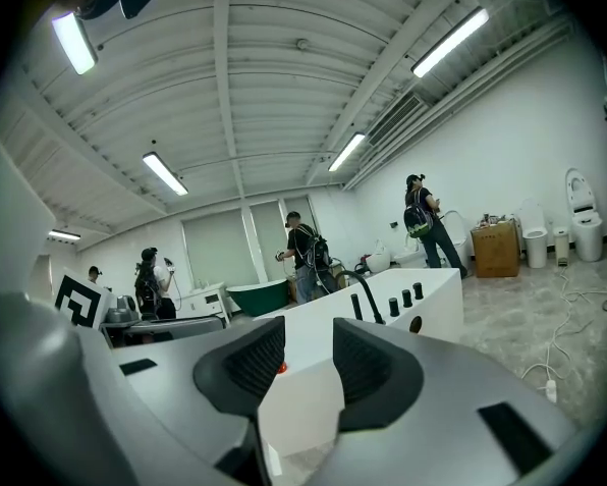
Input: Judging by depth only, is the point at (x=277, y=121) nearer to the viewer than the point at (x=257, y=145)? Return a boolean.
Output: true
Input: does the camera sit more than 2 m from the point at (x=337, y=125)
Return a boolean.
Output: true
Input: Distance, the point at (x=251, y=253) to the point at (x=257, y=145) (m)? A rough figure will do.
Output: 2.7 m
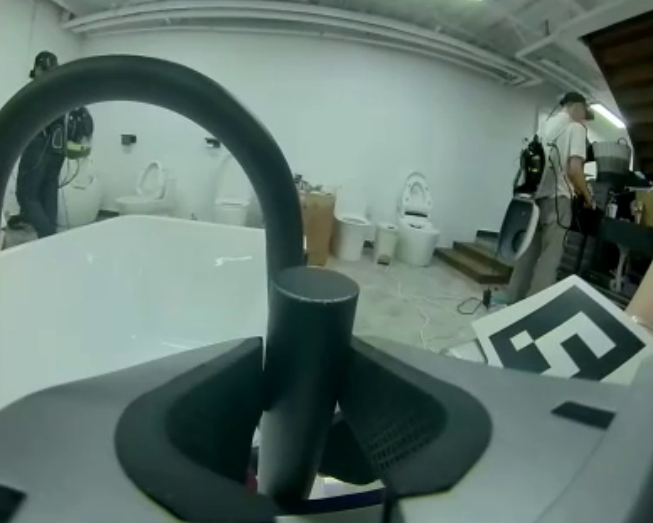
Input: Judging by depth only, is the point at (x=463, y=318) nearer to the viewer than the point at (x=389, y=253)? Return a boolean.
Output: true
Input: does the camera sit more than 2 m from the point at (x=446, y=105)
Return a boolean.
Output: true
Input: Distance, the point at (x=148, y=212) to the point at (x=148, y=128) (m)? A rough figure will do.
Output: 1.3 m
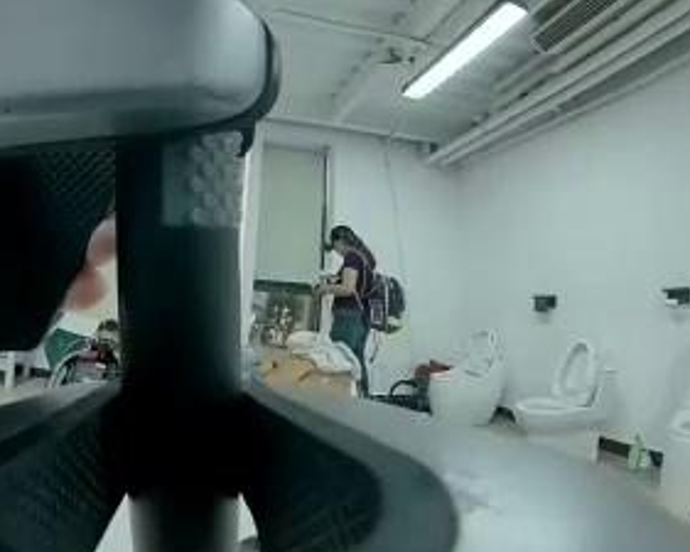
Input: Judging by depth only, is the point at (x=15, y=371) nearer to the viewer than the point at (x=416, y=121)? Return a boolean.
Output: true
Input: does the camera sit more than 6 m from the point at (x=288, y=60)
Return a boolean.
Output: false
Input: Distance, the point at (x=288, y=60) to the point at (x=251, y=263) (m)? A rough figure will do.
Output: 2.1 m
